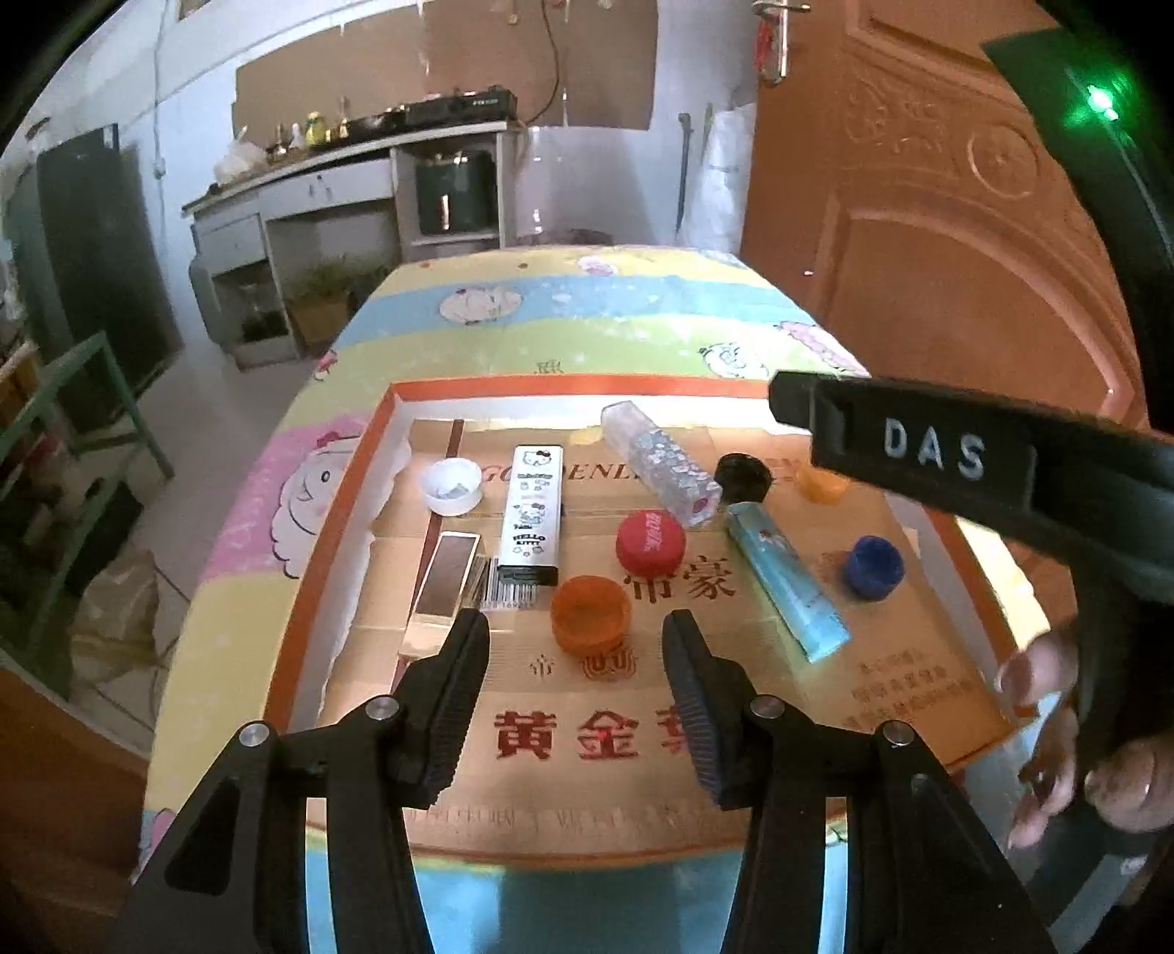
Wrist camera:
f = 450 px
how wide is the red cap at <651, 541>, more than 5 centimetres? nope
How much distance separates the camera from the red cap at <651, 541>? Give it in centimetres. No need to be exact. The depth is 19 centimetres.
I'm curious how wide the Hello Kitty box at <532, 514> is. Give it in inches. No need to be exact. roughly 1 inch
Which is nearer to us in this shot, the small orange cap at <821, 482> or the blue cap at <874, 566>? The blue cap sits closer.
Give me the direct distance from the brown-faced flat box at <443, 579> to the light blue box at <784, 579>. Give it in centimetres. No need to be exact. Looks like 14 centimetres.
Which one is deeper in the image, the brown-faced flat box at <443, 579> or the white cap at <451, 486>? The white cap, by depth.
